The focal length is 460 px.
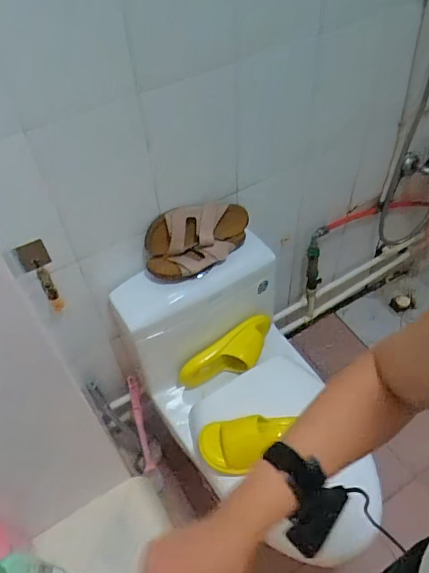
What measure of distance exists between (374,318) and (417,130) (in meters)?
0.70

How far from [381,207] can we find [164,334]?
2.754 feet

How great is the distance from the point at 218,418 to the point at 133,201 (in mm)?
559

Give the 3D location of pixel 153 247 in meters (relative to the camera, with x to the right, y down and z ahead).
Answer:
(-0.132, -0.083, 0.982)

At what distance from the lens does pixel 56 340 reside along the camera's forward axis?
1016 mm

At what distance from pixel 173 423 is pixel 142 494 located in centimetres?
19.2

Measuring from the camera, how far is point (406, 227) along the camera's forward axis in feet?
5.12

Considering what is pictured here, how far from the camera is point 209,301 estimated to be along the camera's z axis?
41.15 inches

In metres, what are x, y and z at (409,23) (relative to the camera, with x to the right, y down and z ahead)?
(0.435, -0.586, 1.016)

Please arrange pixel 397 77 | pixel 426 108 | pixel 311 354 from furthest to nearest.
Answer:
pixel 311 354 > pixel 426 108 > pixel 397 77

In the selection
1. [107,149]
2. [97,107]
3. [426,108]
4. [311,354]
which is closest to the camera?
[97,107]

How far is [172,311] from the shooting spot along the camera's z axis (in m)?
1.01

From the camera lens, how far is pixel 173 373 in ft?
3.63

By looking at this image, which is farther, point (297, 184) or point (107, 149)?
point (297, 184)

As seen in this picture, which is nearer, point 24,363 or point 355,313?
point 24,363

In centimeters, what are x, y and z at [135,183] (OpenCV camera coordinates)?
(-16.2, -21.0, 93.2)

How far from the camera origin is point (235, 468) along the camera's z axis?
0.95 metres

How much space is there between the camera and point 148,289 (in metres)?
1.00

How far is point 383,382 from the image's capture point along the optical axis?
448 millimetres

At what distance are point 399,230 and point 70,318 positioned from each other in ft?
3.71

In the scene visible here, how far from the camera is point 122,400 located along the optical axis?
1.26m

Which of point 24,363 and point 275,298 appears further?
point 275,298

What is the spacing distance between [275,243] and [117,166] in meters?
0.58
